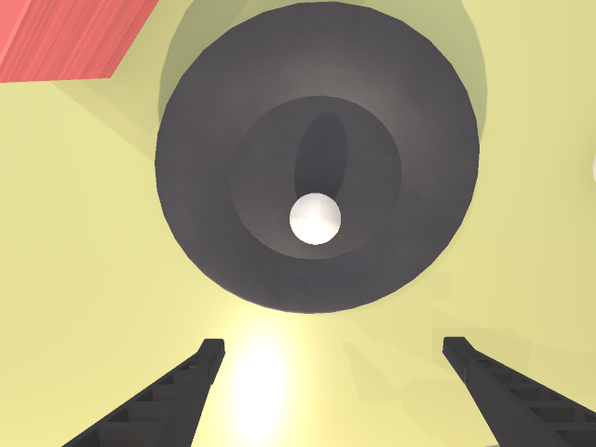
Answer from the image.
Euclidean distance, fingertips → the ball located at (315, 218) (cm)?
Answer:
Distance is 10.1 centimeters.
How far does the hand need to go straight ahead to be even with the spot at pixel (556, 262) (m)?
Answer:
Around 0.165 meters forward.
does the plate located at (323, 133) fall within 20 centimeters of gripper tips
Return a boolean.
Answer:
true
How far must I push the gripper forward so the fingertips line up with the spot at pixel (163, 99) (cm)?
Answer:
About 11.0 centimeters.
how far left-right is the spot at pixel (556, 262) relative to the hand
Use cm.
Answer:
Around 23.2 centimeters to the right.
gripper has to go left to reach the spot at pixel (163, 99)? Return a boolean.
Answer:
true
